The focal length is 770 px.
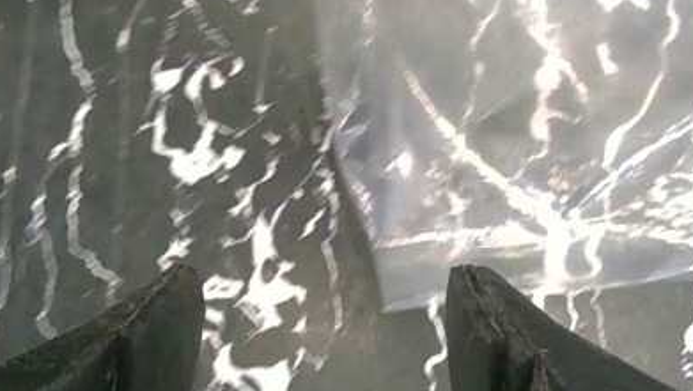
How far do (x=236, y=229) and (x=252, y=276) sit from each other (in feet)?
0.06

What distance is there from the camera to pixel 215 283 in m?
0.27

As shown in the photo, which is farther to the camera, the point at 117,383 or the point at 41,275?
the point at 41,275

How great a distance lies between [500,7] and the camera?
25.0cm

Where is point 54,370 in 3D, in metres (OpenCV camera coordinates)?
(-0.036, 0.022, 0.095)

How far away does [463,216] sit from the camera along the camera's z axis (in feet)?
0.86

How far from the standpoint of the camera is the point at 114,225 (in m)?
0.27

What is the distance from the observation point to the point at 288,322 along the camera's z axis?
0.27 m

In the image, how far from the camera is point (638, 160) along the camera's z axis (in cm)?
25.5

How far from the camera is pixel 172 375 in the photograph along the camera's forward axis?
0.13 meters

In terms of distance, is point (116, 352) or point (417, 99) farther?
point (417, 99)

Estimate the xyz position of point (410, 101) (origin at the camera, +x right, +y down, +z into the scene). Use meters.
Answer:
(0.021, -0.031, 0.257)

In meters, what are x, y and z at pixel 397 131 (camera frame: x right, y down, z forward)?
(0.017, -0.021, 0.259)

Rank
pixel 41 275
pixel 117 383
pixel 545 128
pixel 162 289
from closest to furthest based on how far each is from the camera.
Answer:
1. pixel 117 383
2. pixel 162 289
3. pixel 545 128
4. pixel 41 275

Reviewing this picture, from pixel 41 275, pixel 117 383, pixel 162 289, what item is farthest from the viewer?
pixel 41 275

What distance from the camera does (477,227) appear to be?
0.861 feet

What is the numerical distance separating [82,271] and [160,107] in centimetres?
6.6

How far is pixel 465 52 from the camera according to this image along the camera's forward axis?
9.97 inches

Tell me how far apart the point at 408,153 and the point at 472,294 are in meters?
0.13

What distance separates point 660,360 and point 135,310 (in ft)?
0.68

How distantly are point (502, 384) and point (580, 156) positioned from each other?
0.17 m

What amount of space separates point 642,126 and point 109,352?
0.670 feet
